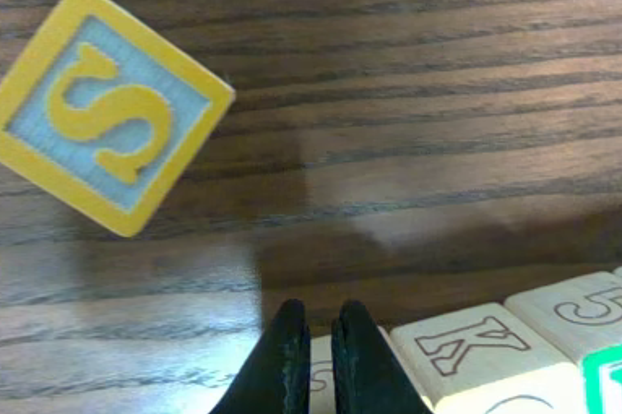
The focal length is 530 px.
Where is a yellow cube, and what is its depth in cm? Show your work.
Position in the image: (106, 107)
Edges: (20, 57), (181, 170)
Apparent size = sqrt((181 - 20)**2 + (170 - 57)**2) = 197 px
Real size ~ 2.9 cm
Distance = focal length * real size / apparent size = 530 * 2.9 / 197 = 7.8 cm
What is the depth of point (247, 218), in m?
0.118
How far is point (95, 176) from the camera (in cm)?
8.3
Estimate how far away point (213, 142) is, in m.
0.115
